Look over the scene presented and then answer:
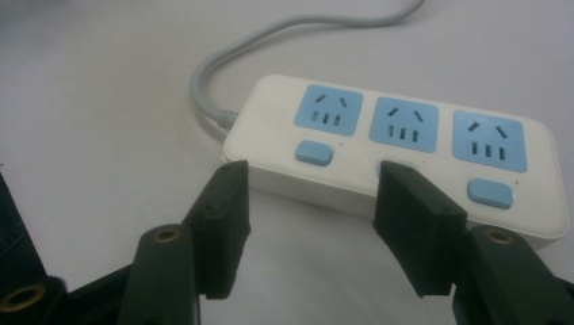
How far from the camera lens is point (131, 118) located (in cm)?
21.5

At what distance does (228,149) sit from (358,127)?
71 millimetres

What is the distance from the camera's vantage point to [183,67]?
242 mm

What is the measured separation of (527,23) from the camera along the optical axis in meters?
0.25

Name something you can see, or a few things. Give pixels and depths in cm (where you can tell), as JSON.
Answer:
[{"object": "strip", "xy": [439, 168], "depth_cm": 14.3}, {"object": "cable", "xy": [219, 56]}]

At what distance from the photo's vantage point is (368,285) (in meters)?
0.15

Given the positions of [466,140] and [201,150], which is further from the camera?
[201,150]

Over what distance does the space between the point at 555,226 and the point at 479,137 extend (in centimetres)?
5.0

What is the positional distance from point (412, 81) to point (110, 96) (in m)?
0.23

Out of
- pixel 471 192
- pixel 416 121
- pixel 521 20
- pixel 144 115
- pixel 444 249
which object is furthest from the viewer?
pixel 521 20

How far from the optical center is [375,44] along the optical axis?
24.4 cm

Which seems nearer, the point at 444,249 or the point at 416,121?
the point at 444,249

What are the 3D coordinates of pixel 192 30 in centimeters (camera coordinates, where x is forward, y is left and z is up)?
(26.9, 8.6, 12.1)

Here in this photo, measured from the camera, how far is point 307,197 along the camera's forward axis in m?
0.16

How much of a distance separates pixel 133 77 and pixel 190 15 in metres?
0.09

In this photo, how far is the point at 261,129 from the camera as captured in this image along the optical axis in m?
0.16

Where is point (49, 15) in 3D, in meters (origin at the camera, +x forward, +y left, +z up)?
(0.297, 0.241, 0.149)

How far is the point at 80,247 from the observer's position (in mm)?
165
